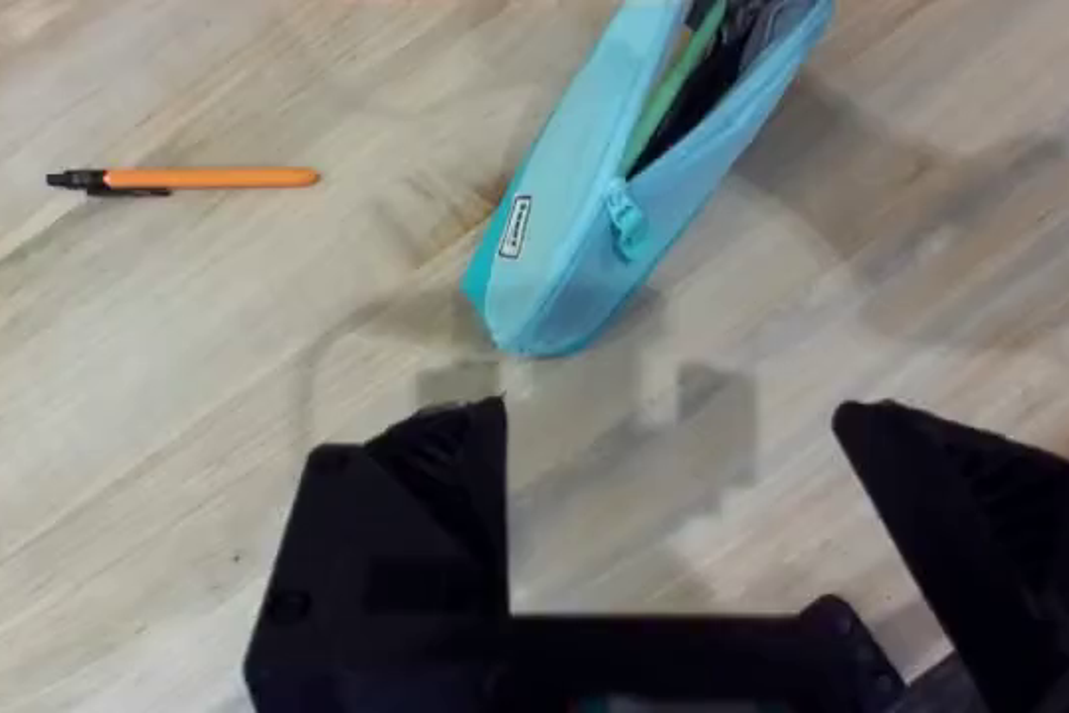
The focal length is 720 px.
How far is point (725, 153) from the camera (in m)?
0.328
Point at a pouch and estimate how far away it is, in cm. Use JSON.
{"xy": [586, 224], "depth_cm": 31.5}
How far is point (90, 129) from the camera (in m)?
0.400
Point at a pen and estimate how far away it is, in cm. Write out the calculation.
Location: (107, 181)
Endpoints: (48, 182), (315, 182)
Apparent size = 315 - 48 = 267 px
True size ~ 14.5 cm
Depth = focal length * true size / apparent size = 720 * 14.5 / 267 = 39.1 cm
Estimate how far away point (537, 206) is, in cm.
35.4
